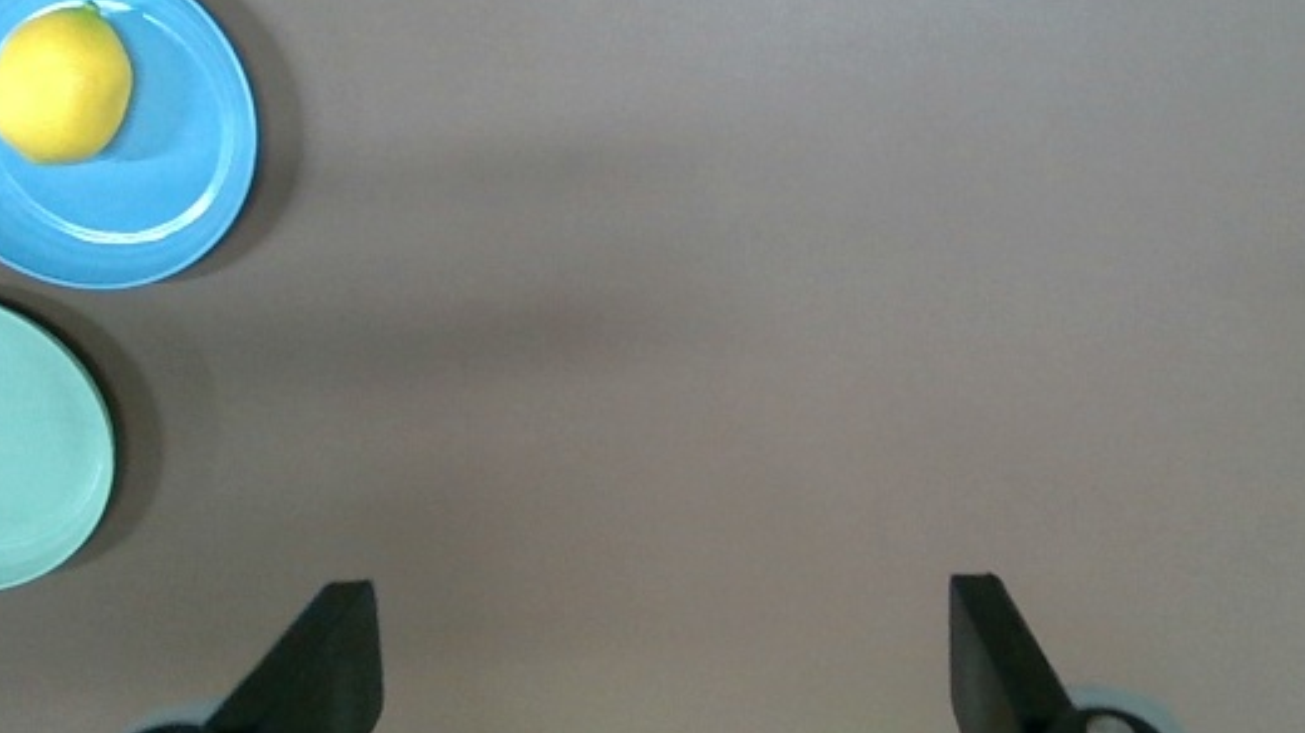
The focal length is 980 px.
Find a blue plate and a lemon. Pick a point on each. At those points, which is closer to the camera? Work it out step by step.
Blue plate: at (126, 219), depth ≈ 57.8 cm
Lemon: at (58, 89), depth ≈ 51.1 cm
Comparison: 51.1 < 57.8
Closer: lemon
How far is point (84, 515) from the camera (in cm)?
60.8
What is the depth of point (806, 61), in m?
0.584
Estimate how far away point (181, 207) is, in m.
0.578
